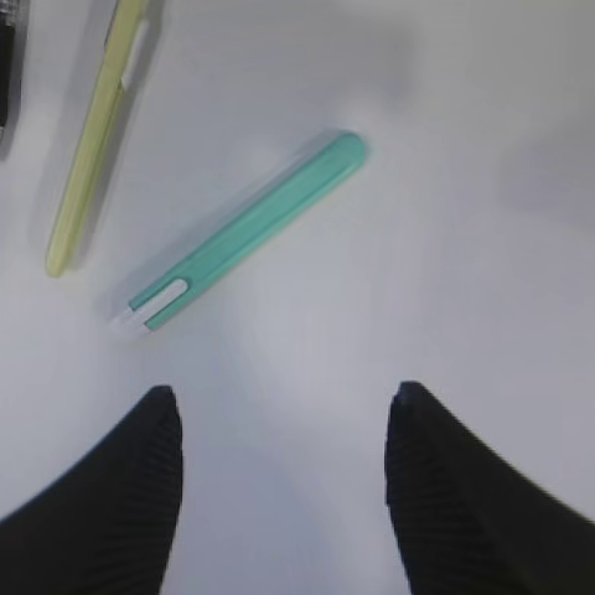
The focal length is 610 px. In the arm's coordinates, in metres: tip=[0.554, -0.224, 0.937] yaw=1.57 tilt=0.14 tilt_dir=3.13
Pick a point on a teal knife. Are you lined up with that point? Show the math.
Teal knife: at (246, 228)
Going straight down, the gripper lands at: (273, 238)
Offset right in the image ≈ -0.012 m
Offset up in the image ≈ 0.005 m
Image right, in the arm's axes = (cos(yaw), sin(yaw)) = (cos(1.57), sin(1.57)) = (0.001, 1.000)
Image up, in the arm's axes = (-sin(yaw), cos(yaw)) = (-1.000, 0.001)
Move = offset right × image right + offset up × image up = -0.012 × (0.001, 1.000) + 0.005 × (-1.000, 0.001) = (-0.005, -0.012) m
Target = tip + move = (0.554, -0.224) + (-0.005, -0.012) = (0.549, -0.236) m
Length of the move = √((-0.005)² + (-0.012)²) = 0.013 m
Lined up (within 0.02 m)? 0.013 < 0.02, so yes
